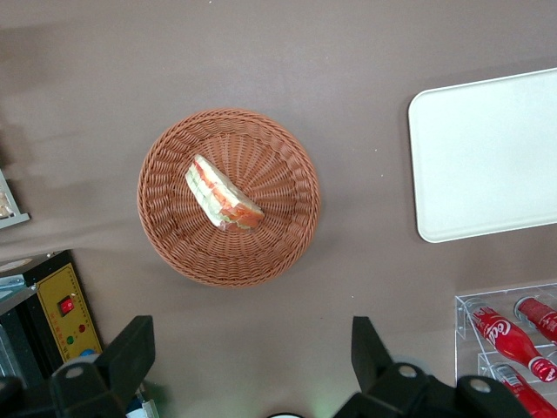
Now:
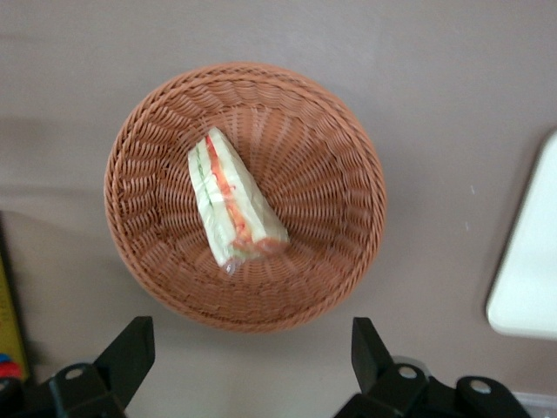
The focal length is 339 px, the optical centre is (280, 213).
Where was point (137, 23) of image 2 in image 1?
[136, 106]
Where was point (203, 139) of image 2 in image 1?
[192, 164]
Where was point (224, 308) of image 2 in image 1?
[234, 273]
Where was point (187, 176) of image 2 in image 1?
[188, 190]
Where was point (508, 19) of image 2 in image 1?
[354, 43]
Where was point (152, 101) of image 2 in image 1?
[156, 147]
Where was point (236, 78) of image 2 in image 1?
[201, 120]
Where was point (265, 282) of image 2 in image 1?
[258, 250]
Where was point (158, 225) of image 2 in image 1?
[177, 229]
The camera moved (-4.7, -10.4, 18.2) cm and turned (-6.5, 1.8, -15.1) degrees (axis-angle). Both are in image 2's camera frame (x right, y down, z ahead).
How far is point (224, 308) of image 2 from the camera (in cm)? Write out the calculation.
Match in image 1: (234, 273)
Lens distortion: small
Corrected for the turn = (234, 273) rotated by (6.5, -1.8, 15.1) degrees = (215, 219)
Shift in y = 219 - 308 = -89 px
Pixels from centre = 219 - 213 = 6 px
Depth = (focal length * move down - pixels from centre * move ahead) / shift = (339 * (-10.4) - 6 * 18.2) / (-89) = (-3525.6 - 109.2) / (-89) = -3634.8 / (-89) = 40.8 cm
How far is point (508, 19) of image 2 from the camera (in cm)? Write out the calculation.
Match in image 1: (354, 43)
Lens distortion: small
Corrected for the turn = (354, 43) rotated by (6.5, -1.8, 15.1) degrees = (396, 20)
Shift in x = 396 - 508 = -112 px
Pixels from centre = 396 - 280 = 116 px
Depth = (focal length * move right - pixels from centre * move ahead) / shift = (339 * (-4.7) - 116 * 18.2) / (-112) = (-1593.3 - 2111.2) / (-112) = -3704.5 / (-112) = 33.1 cm
